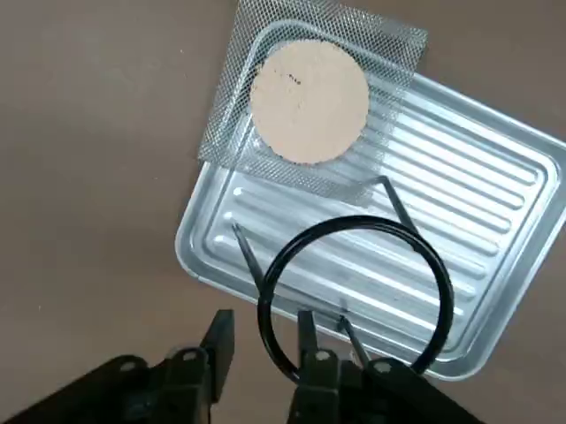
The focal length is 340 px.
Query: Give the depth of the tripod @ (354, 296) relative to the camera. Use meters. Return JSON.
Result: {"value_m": 0.272}
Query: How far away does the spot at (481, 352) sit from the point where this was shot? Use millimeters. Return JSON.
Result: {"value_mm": 269}
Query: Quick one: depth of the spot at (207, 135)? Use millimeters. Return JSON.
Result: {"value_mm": 252}
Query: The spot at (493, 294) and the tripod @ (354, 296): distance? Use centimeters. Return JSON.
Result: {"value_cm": 10.9}
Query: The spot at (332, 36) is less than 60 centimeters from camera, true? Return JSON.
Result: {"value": true}
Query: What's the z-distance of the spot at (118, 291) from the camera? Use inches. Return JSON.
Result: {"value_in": 10.9}
